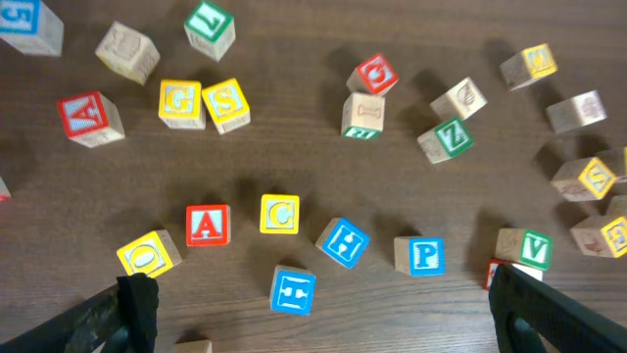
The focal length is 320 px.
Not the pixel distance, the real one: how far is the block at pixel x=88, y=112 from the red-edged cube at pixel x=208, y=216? ~12.0 centimetres
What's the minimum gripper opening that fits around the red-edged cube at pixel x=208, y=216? ~3.1 centimetres
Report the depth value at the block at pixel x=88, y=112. ~23.8 centimetres
